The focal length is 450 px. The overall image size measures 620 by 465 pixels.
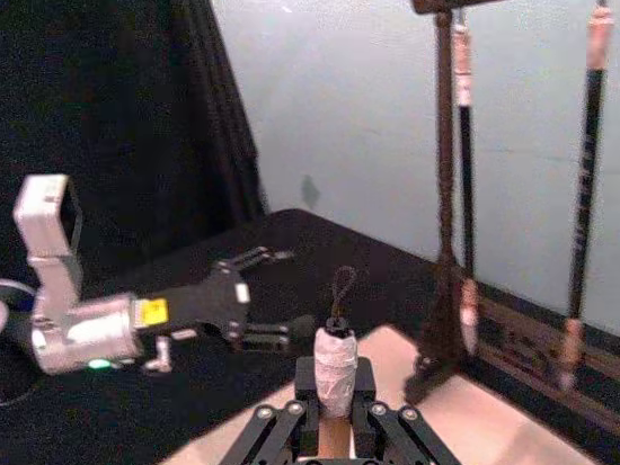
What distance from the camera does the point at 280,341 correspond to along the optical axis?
37.4 cm

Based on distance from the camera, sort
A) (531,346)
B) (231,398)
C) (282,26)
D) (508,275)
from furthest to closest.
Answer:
(282,26)
(508,275)
(231,398)
(531,346)

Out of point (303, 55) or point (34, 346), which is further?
point (303, 55)

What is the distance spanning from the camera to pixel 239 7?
799mm

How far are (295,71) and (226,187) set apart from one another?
1.133 ft

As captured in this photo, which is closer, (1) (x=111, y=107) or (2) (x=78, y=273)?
(2) (x=78, y=273)

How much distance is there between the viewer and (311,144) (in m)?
0.796

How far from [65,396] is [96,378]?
37mm

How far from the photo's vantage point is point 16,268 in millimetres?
826

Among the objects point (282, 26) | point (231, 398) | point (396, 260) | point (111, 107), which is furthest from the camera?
point (111, 107)

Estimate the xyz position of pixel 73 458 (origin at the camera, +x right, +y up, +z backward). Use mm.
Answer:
(-233, -224, -437)

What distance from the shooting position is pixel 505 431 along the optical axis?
370 mm

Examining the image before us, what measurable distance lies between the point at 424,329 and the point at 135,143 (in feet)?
2.351

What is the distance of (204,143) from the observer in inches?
38.07

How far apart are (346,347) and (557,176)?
0.394 meters

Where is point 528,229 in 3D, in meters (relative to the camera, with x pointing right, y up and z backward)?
(0.243, 0.004, -0.491)

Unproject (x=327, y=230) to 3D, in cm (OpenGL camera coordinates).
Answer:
(3.2, 0.4, -80.9)

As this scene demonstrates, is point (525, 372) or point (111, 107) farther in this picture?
point (111, 107)

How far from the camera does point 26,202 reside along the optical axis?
0.269m

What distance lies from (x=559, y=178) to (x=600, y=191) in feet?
0.129

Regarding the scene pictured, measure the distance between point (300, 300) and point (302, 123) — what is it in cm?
33.5

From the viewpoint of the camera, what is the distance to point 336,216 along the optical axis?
82.6 centimetres

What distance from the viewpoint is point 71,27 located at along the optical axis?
30.60 inches
